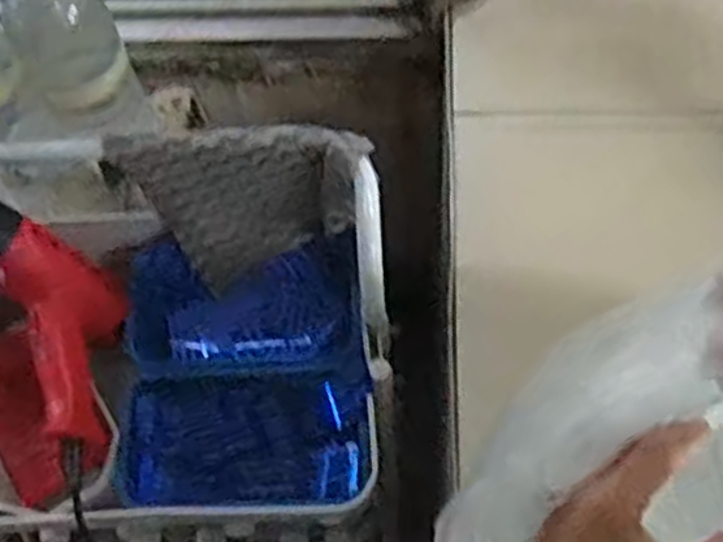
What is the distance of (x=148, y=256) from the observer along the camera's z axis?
853 millimetres

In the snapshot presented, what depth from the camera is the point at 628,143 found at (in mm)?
823

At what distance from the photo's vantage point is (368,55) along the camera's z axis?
964 millimetres

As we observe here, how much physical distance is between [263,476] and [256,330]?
15.1 centimetres

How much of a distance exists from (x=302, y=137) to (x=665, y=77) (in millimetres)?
379

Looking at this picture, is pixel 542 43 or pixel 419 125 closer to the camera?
pixel 542 43

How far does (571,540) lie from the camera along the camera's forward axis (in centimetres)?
40.7

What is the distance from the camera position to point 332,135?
0.756 metres

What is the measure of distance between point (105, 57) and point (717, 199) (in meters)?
0.585

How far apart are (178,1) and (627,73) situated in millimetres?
479

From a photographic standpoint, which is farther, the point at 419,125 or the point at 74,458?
the point at 419,125

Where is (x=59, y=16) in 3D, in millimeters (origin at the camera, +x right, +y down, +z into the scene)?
(-260, -219, 731)

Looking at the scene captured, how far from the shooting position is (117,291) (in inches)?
32.70

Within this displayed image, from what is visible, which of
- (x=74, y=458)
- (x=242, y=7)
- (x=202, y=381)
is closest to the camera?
(x=74, y=458)

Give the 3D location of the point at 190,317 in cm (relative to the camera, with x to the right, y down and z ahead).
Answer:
(-17.5, 4.8, 86.9)

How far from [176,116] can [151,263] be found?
0.197 meters

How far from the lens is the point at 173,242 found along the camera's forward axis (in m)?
0.867

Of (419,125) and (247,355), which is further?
(419,125)

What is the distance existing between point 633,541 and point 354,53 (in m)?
0.686

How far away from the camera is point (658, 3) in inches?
33.97

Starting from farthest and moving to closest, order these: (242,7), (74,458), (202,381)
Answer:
(242,7), (202,381), (74,458)

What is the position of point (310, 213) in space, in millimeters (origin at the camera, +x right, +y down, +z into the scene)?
(-49, -55, 813)

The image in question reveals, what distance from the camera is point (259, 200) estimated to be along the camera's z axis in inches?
31.93
